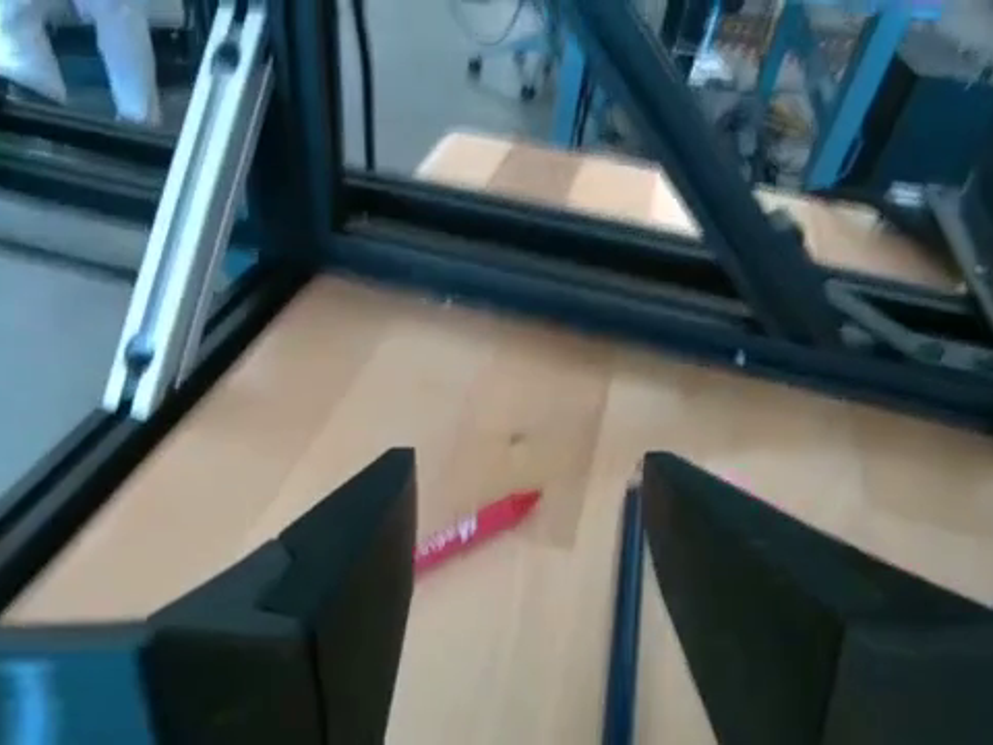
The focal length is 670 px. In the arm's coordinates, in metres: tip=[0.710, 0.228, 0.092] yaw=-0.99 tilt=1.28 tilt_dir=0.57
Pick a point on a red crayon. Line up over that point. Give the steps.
Red crayon: pixel (507, 510)
Going straight down, the gripper lands at: (497, 729)
Gap right in the image ≈ 0.004 m
Gap up in the image ≈ 0.064 m
Image right, in the arm's axes = (cos(yaw), sin(yaw)) = (cos(-0.99), sin(-0.99)) = (0.549, -0.836)
Image up, in the arm's axes = (-sin(yaw), cos(yaw)) = (0.836, 0.549)
Move = gap right * image right + gap up * image up = 0.004 * (0.549, -0.836) + 0.064 * (0.836, 0.549) = (0.056, 0.032) m
Target = tip + move = (0.710, 0.228) + (0.056, 0.032) = (0.766, 0.260) m
Length of the move = sqrt(0.056^2 + 0.032^2) = 0.064 m
Already lined up (within 0.02 m)? 0.064 >= 0.02, so no
